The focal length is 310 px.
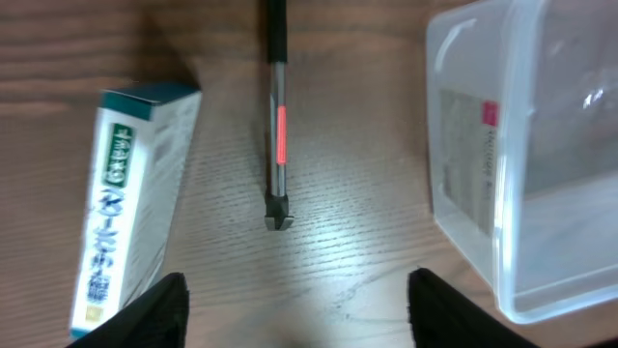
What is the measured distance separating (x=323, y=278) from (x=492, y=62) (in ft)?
0.67

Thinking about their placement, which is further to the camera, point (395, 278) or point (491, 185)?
point (395, 278)

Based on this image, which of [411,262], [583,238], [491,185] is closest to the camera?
[491,185]

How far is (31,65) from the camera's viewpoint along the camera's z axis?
18.0 centimetres

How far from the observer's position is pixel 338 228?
25.7cm

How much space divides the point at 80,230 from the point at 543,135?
36.7 cm

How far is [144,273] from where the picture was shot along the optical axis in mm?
189

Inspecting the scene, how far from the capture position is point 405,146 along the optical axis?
0.789 ft

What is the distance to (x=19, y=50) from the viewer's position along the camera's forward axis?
177 mm

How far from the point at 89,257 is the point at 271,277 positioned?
0.475 ft

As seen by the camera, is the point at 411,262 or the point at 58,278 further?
the point at 411,262

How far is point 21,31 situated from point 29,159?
0.08m

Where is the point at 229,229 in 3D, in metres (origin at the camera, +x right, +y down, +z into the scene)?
(-0.063, 0.042, 0.240)

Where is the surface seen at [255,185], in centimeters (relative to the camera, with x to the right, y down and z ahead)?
(-4.1, 0.8, 23.1)

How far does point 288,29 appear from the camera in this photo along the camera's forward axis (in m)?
0.20

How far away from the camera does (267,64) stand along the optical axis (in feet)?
0.66

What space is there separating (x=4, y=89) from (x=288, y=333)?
10.75 inches

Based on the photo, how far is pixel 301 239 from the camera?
0.833ft

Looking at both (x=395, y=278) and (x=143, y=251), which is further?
(x=395, y=278)

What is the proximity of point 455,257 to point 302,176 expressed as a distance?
0.17 meters

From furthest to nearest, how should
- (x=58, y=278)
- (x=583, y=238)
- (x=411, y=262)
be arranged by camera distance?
(x=583, y=238) > (x=411, y=262) > (x=58, y=278)

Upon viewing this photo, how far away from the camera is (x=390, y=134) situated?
23.5 cm

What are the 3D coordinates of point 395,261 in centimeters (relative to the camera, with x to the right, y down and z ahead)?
(7.5, 7.7, 27.9)
